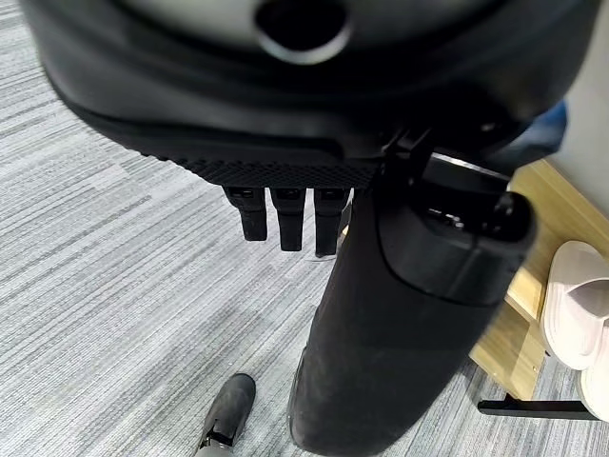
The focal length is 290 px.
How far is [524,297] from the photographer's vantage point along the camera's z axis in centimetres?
46.2

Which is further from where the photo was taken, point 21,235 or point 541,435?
point 541,435

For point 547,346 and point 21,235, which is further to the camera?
point 21,235

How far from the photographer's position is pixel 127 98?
1.91 inches

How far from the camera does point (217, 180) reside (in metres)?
0.09

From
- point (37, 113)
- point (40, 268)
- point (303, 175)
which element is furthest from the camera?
point (37, 113)

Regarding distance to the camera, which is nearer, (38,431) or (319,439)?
(319,439)

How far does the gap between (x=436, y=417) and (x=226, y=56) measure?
79.4 centimetres

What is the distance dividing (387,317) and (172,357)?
1.913 ft

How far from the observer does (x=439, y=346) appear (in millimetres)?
63

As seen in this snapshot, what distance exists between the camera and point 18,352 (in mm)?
462

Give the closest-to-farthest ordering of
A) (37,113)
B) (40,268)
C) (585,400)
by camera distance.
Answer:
1. (585,400)
2. (40,268)
3. (37,113)

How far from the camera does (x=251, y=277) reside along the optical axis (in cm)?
64.1

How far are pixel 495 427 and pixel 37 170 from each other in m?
1.17

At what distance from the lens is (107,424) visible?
1.526ft

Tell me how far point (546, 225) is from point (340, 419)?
63.7cm

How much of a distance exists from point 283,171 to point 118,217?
67.0 cm

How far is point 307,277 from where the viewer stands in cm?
68.8

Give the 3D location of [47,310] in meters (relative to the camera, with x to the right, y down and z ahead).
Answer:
(-0.474, 0.125, 0.498)

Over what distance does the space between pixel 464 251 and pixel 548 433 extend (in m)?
1.02

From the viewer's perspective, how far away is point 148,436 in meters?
0.48

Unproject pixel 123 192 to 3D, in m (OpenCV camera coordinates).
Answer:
(-0.426, -0.101, 0.629)

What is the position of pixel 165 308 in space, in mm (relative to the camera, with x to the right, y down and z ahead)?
(-298, 135, 559)
